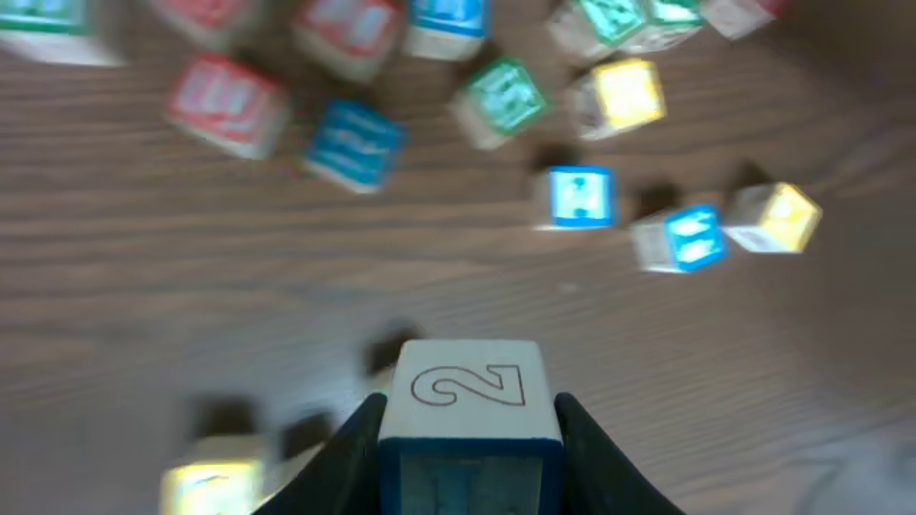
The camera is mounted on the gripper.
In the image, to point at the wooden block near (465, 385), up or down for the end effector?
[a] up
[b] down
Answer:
a
